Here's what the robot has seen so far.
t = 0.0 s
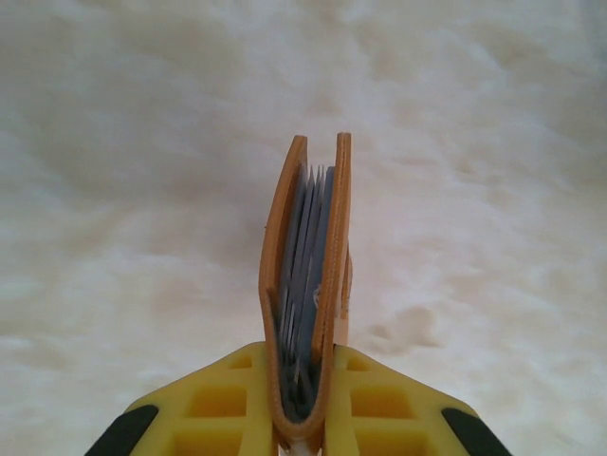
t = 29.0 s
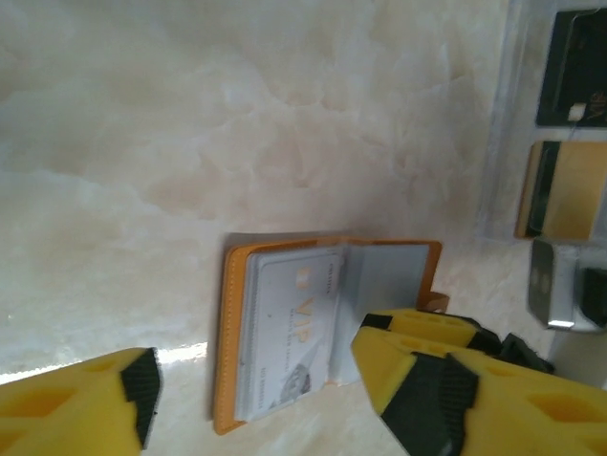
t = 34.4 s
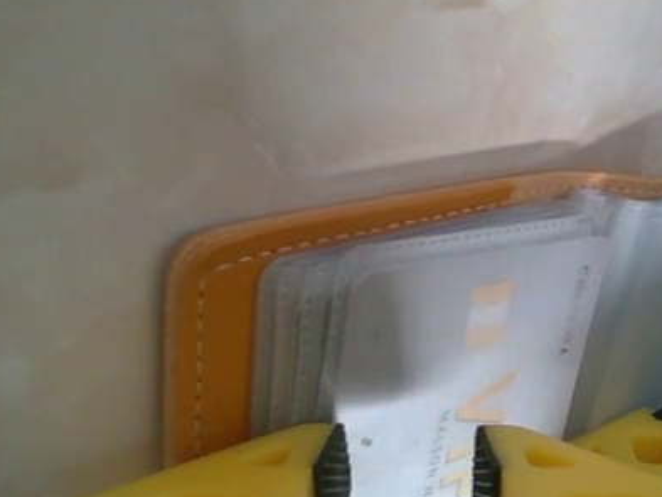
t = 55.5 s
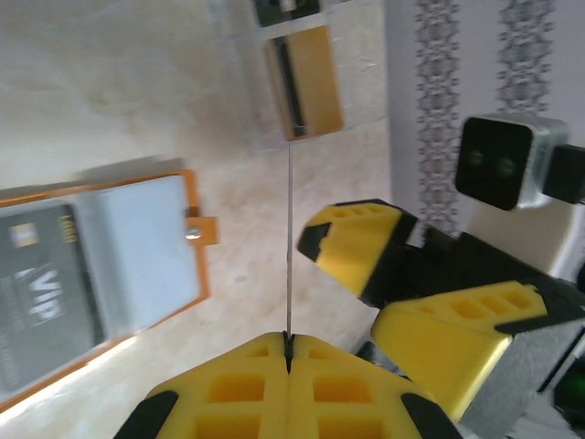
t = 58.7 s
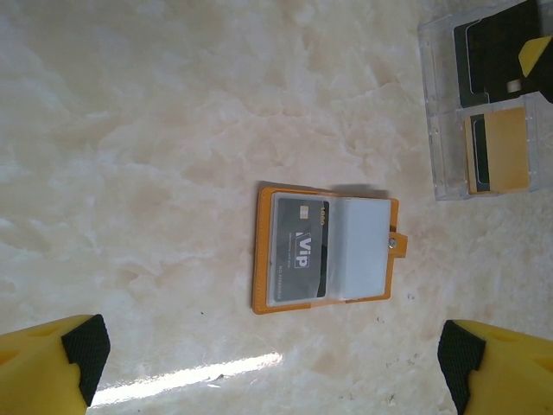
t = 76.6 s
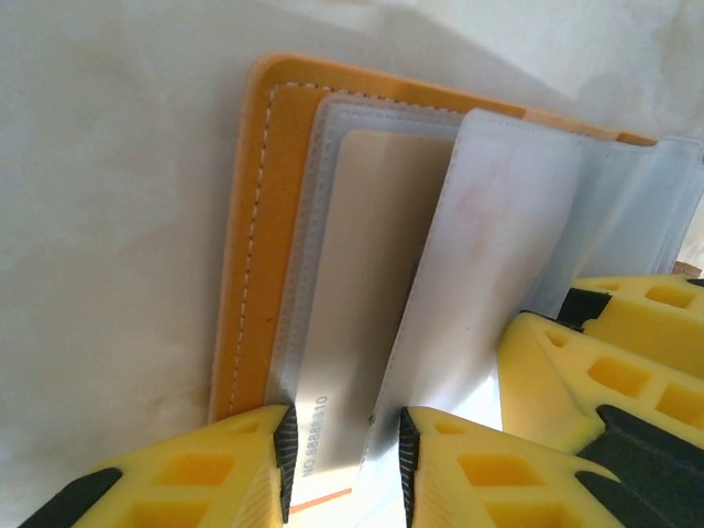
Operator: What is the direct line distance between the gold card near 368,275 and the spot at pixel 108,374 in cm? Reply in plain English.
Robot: The spot at pixel 108,374 lies at a distance from the gold card near 368,275 of about 5 centimetres.
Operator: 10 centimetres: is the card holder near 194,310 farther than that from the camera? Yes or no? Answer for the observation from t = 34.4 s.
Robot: no
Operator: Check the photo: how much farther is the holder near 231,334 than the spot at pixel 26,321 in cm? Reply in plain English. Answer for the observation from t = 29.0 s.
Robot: Relative to the spot at pixel 26,321, the holder near 231,334 is further back by 5 centimetres.
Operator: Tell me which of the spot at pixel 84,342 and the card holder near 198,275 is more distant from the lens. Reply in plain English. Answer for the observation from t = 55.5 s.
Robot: In terms of distance to the camera, between the spot at pixel 84,342 and the card holder near 198,275 the larger belongs to the card holder near 198,275.
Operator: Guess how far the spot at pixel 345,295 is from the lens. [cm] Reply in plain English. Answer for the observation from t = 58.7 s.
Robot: The distance from the camera to the spot at pixel 345,295 is 31 centimetres.
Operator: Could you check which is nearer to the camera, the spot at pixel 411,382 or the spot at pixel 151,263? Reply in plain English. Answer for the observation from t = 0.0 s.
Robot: From the camera's viewpoint, the closer of the spot at pixel 411,382 and the spot at pixel 151,263 is the spot at pixel 411,382.
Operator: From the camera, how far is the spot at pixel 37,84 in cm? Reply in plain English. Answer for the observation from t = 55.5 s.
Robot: The spot at pixel 37,84 is at a depth of 19 centimetres.
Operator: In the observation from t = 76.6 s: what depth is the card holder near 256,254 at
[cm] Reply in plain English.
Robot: Looking through the camera, the card holder near 256,254 is about 7 centimetres away.
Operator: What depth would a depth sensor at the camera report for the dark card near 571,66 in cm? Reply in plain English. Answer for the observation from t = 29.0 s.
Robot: The z-distance from the camera to the dark card near 571,66 is 30 centimetres.
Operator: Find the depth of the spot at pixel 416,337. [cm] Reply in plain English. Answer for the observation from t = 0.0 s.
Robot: Along the camera's viewing axis, the spot at pixel 416,337 is 23 centimetres out.
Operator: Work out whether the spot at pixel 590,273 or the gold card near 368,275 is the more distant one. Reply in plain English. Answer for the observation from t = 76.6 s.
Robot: Ranking the spot at pixel 590,273 and the gold card near 368,275 by depth, the farther comes out as the spot at pixel 590,273.
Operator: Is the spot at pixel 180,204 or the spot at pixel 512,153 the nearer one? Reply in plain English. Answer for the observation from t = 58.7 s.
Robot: Of the two, the spot at pixel 180,204 and the spot at pixel 512,153, the one nearest the camera is the spot at pixel 180,204.
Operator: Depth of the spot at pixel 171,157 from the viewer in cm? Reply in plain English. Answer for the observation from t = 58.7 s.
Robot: The camera sees the spot at pixel 171,157 at a depth of 24 centimetres.
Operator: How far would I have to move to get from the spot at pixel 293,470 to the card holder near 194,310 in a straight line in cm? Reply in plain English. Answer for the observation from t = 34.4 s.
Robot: Measured point to point, the spot at pixel 293,470 and the card holder near 194,310 are 2 centimetres apart.
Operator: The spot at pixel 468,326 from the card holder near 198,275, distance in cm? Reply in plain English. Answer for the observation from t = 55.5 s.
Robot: The distance of the spot at pixel 468,326 from the card holder near 198,275 is about 20 centimetres.
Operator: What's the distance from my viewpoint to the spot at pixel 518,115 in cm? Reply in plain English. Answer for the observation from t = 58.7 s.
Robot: Relative to the camera, the spot at pixel 518,115 sits at a depth of 35 centimetres.
